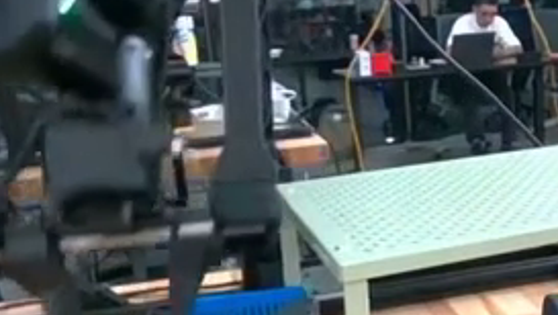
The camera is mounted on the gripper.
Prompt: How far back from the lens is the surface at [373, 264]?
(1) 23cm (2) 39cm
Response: (2) 39cm

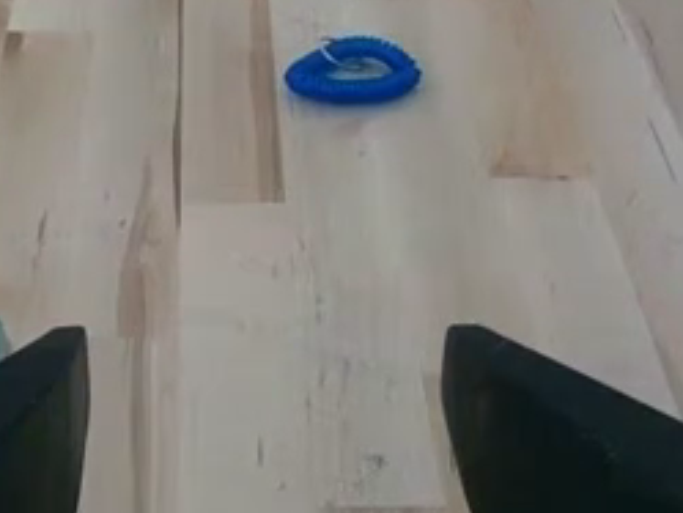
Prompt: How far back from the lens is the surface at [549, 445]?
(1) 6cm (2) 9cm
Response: (2) 9cm

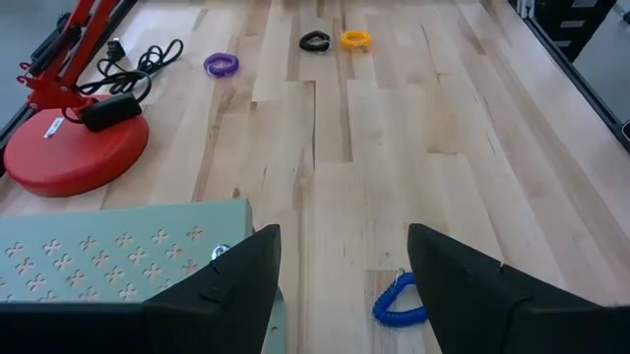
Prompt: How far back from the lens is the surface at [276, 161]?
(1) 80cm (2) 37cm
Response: (2) 37cm

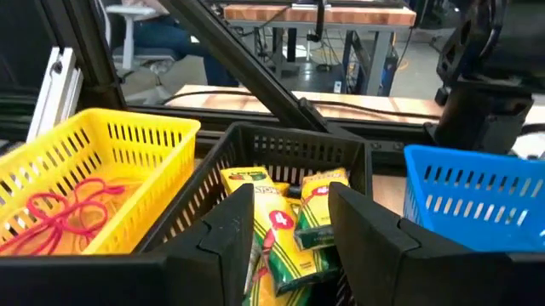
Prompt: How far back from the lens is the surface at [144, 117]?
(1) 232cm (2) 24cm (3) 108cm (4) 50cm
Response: (2) 24cm

